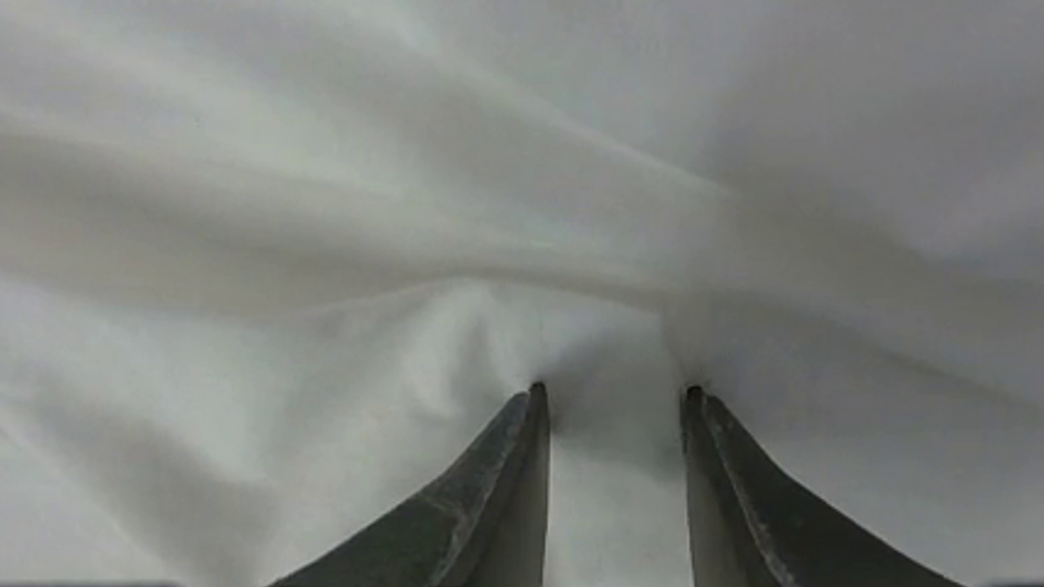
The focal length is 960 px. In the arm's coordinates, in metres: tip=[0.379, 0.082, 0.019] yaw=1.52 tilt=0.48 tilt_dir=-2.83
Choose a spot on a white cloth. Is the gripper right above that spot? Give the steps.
White cloth: pixel (345, 72)
Spot straight below the gripper: (616, 414)
Gap right in the picture: about -0.038 m
Gap up in the picture: about 0.053 m
Picture right, in the arm's axes = (cos(yaw), sin(yaw)) = (cos(1.52), sin(1.52)) = (0.051, 0.999)
Picture up, in the arm's axes = (-sin(yaw), cos(yaw)) = (-0.999, 0.051)
Move = gap right * picture right + gap up * picture up = -0.038 * (0.051, 0.999) + 0.053 * (-0.999, 0.051) = (-0.055, -0.035) m
New position = tip + move = (0.379, 0.082) + (-0.055, -0.035) = (0.324, 0.047) m
Distance to move = sqrt((-0.055)^2 + (-0.035)^2) = 0.065 m
Lined up (within 0.02 m)? 0.065 >= 0.02, so no
